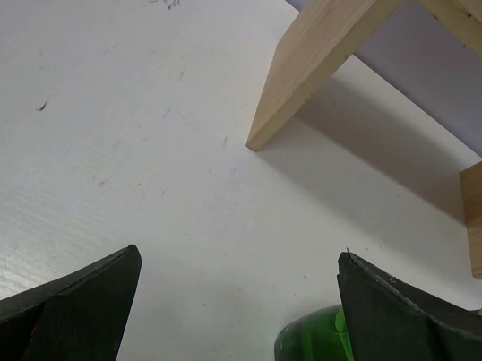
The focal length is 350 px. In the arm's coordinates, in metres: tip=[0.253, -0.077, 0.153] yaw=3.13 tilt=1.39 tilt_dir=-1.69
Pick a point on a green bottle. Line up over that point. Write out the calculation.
Green bottle: pixel (317, 354)
Spot straight below the gripper: (144, 316)
Gap right in the image ≈ 0.111 m
Gap up in the image ≈ -0.024 m
Image right, in the arm's axes = (cos(yaw), sin(yaw)) = (cos(3.13), sin(3.13)) = (-1.000, 0.012)
Image up, in the arm's axes = (-sin(yaw), cos(yaw)) = (-0.012, -1.000)
Move = gap right × image right + gap up × image up = 0.111 × (-1.000, 0.012) + (-0.024) × (-0.012, -1.000) = (-0.111, 0.025) m
Target = tip + move = (0.253, -0.077) + (-0.111, 0.025) = (0.142, -0.052) m
Length of the move = √((-0.111)² + 0.025²) = 0.114 m
Lined up already (within 0.02 m)? 0.114 ≥ 0.02, so no
